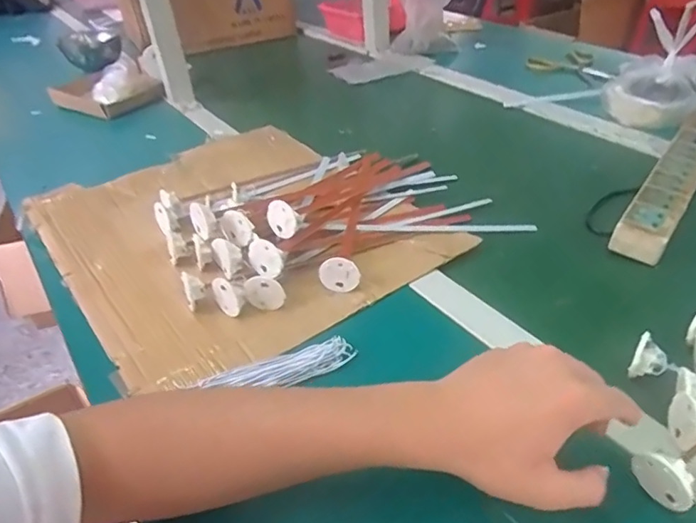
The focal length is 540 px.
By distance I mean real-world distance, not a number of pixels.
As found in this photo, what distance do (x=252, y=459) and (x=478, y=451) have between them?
131 millimetres

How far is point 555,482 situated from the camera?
295 mm

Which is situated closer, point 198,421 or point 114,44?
point 198,421

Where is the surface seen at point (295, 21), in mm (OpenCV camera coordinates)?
(-136, -625, 1514)

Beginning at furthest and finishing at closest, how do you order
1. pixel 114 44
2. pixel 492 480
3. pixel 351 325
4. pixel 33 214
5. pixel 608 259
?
pixel 114 44 > pixel 33 214 > pixel 608 259 > pixel 351 325 > pixel 492 480

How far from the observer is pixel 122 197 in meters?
0.733

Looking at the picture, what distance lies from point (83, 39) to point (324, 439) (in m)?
1.296

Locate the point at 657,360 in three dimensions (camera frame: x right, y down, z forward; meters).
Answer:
(0.240, 0.077, 0.408)

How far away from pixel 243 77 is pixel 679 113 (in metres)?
0.895

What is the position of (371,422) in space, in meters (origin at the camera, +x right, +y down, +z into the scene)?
(0.014, 0.094, 0.308)

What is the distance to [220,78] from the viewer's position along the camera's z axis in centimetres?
129.0

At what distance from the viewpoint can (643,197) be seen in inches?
23.17

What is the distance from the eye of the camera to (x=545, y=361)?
304 millimetres

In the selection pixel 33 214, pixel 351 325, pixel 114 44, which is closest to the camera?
pixel 351 325

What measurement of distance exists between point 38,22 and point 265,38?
96.1 cm

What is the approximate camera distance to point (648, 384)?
1.375 ft

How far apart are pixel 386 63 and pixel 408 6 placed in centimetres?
12.0

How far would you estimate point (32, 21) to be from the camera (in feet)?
6.454

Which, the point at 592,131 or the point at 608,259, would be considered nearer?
the point at 608,259

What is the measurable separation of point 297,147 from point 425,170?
19.2cm

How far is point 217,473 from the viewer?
1.028 feet

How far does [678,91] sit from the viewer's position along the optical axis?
0.786 m

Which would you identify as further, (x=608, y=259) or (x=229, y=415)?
(x=608, y=259)
